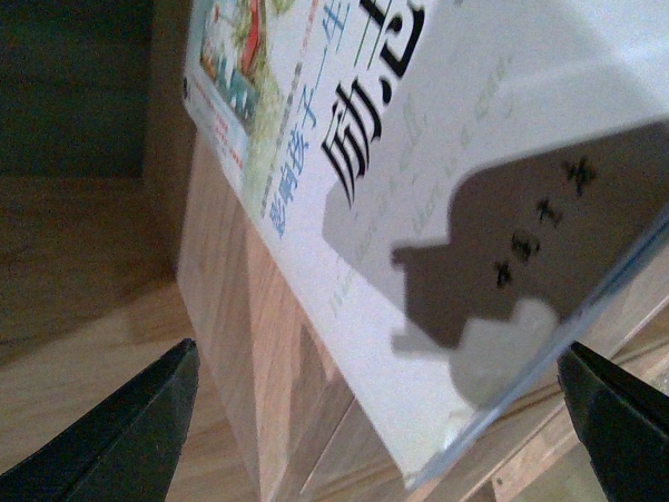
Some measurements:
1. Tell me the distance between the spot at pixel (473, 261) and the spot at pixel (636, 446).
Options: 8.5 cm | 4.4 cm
4.4 cm
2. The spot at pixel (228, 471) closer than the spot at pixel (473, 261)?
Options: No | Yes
No
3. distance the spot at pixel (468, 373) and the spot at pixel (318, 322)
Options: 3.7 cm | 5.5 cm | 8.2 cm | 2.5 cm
5.5 cm
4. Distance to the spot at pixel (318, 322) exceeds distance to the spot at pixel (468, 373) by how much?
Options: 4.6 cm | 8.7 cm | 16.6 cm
4.6 cm
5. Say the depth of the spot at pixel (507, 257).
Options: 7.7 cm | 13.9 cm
7.7 cm
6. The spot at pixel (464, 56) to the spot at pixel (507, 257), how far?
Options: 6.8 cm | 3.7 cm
3.7 cm
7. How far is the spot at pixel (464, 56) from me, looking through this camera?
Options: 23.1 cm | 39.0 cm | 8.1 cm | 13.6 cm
8.1 cm
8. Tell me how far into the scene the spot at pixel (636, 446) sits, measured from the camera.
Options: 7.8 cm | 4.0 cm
7.8 cm
